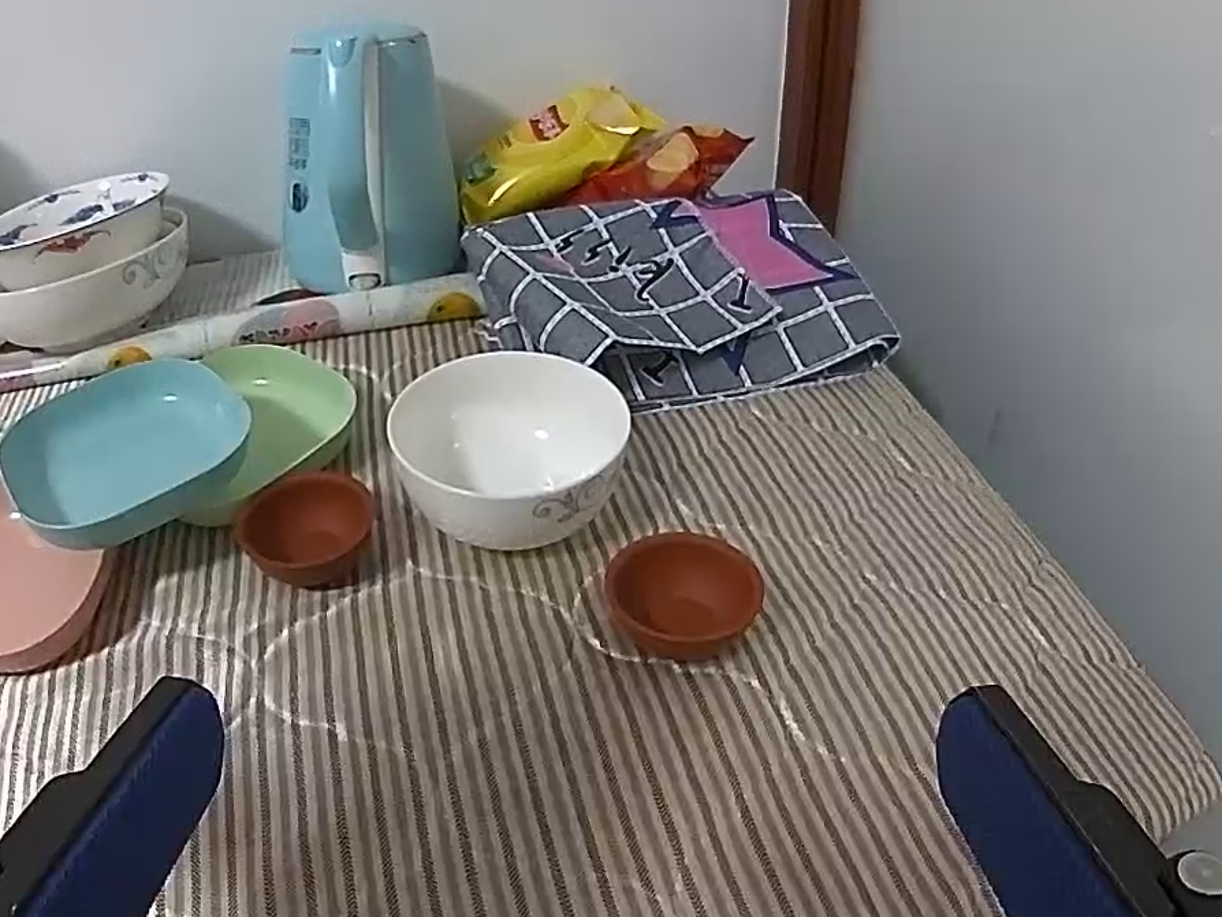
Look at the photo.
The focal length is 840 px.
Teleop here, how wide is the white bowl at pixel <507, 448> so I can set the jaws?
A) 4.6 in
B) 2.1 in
A) 4.6 in
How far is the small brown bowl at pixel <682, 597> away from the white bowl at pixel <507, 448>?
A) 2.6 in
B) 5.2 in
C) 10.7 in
B) 5.2 in
